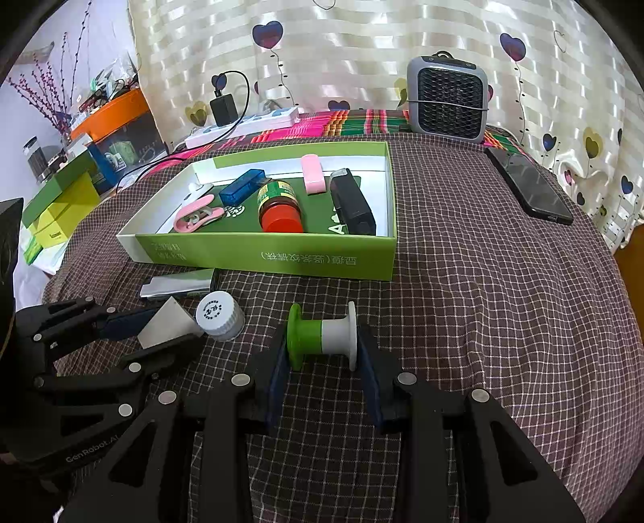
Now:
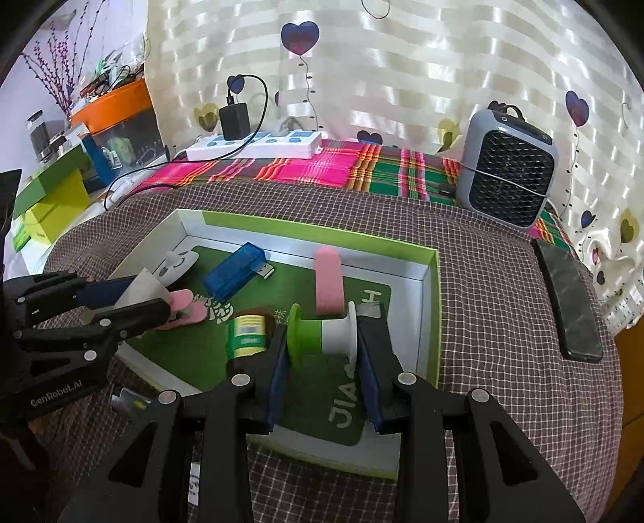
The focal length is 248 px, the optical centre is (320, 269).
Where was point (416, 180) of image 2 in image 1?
[379, 126]
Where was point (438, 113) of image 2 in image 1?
[391, 75]
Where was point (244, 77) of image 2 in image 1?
[226, 74]
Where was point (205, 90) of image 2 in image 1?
[193, 91]
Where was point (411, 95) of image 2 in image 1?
[366, 64]
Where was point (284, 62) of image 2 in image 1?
[258, 56]
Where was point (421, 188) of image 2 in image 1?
[383, 129]
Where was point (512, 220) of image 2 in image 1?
[460, 134]
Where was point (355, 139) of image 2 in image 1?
[327, 109]
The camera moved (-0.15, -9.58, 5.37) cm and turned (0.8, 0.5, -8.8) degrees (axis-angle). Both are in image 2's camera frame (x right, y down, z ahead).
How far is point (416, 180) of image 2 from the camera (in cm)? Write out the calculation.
Same point in image 1: (379, 126)
Lens distortion: too large to triangulate
Estimated depth ≈ 30.8 cm
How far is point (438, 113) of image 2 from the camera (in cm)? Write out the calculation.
Same point in image 1: (391, 75)
Lens distortion: too large to triangulate
Estimated depth ≈ 31.4 cm
